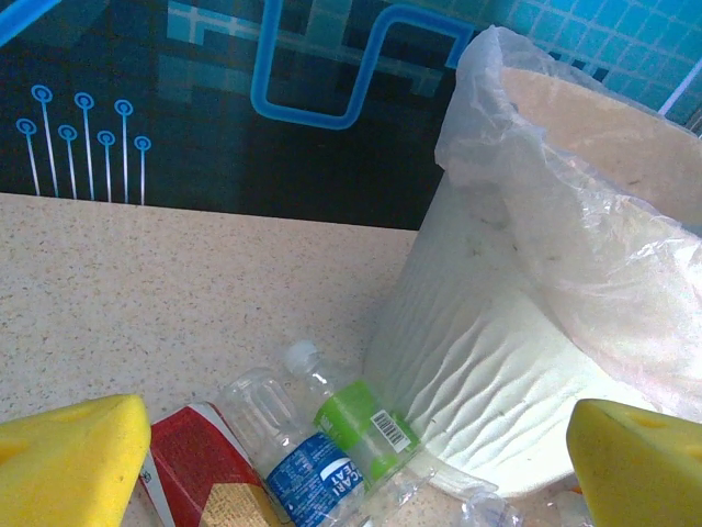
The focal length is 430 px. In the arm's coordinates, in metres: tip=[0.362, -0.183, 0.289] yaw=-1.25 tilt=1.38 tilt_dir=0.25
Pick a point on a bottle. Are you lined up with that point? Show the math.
Bottle: pixel (376, 438)
Spot straight below the gripper: below the picture
Error right in the picture ≈ 0.090 m
Error up in the picture ≈ 0.125 m
Picture right, in the arm's axes = (cos(yaw), sin(yaw)) = (cos(-1.25), sin(-1.25)) = (0.315, -0.949)
Picture up, in the arm's axes = (-sin(yaw), cos(yaw)) = (0.949, 0.315)
Move = error right * picture right + error up * picture up = 0.090 * (0.315, -0.949) + 0.125 * (0.949, 0.315) = (0.147, -0.046) m
New position = tip + move = (0.362, -0.183) + (0.147, -0.046) = (0.509, -0.229) m
Length of the move = sqrt(0.147^2 + (-0.046)^2) = 0.154 m
Lined up (within 0.02 m)? 0.154 >= 0.02, so no
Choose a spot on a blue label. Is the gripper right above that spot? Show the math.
Blue label: pixel (315, 477)
Spot straight below the gripper: below the picture
Error right in the picture ≈ 0.043 m
Error up in the picture ≈ 0.087 m
Picture right, in the arm's axes = (cos(yaw), sin(yaw)) = (cos(-1.25), sin(-1.25)) = (0.315, -0.949)
Picture up, in the arm's axes = (-sin(yaw), cos(yaw)) = (0.949, 0.315)
Move = error right * picture right + error up * picture up = 0.043 * (0.315, -0.949) + 0.087 * (0.949, 0.315) = (0.096, -0.013) m
New position = tip + move = (0.362, -0.183) + (0.096, -0.013) = (0.458, -0.196) m
Length of the move = sqrt(0.096^2 + (-0.013)^2) = 0.097 m
Lined up (within 0.02 m)? 0.097 >= 0.02, so no
